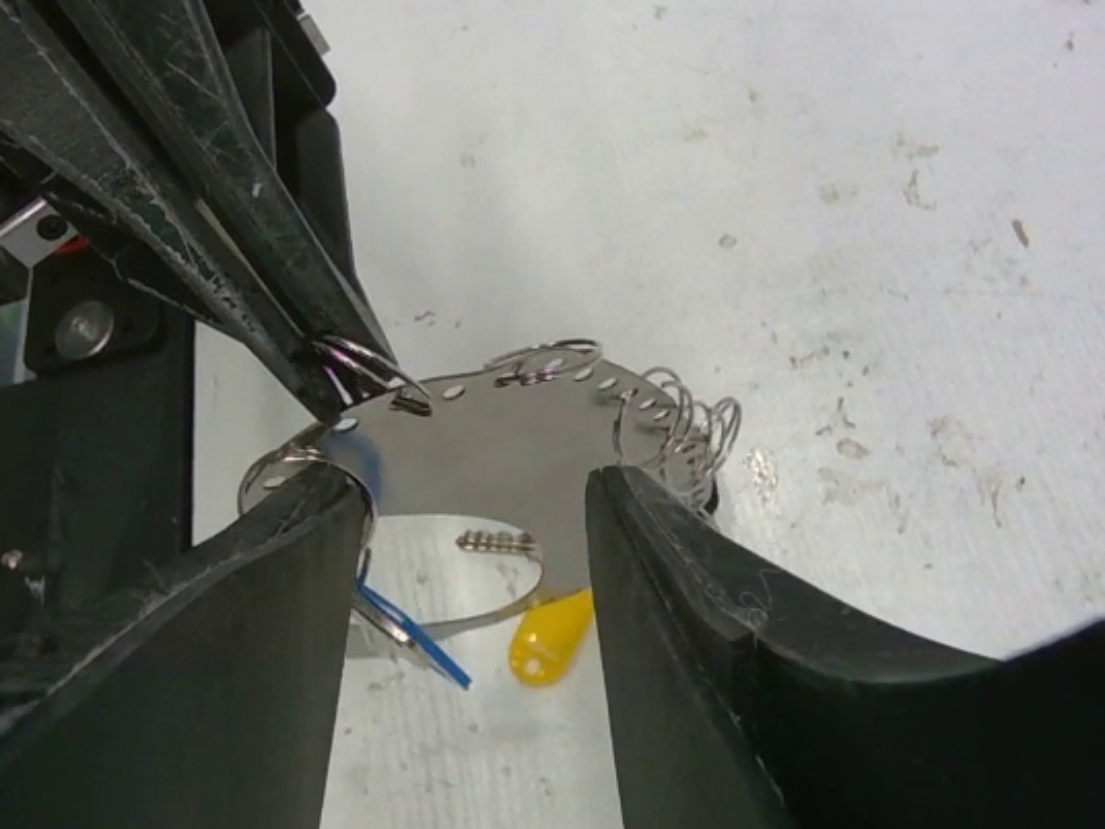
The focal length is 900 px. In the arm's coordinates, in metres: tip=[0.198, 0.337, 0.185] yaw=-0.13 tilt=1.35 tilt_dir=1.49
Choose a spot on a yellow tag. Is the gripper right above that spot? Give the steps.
Yellow tag: at (551, 625)
Going straight down, the gripper lands at: (598, 666)
Error right in the image ≈ -0.016 m
Error up in the image ≈ 0.014 m
Image right, in the arm's axes = (cos(yaw), sin(yaw)) = (cos(-0.13), sin(-0.13)) = (0.992, -0.130)
Image up, in the arm's axes = (-sin(yaw), cos(yaw)) = (0.130, 0.992)
Move = error right × image right + error up × image up = -0.016 × (0.992, -0.130) + 0.014 × (0.130, 0.992) = (-0.014, 0.016) m
Target = tip + move = (0.198, 0.337) + (-0.014, 0.016) = (0.184, 0.353) m
Distance to move = √((-0.014)² + 0.016²) = 0.021 m
Lined up (within 0.02 m)? 0.021 ≥ 0.02, so no
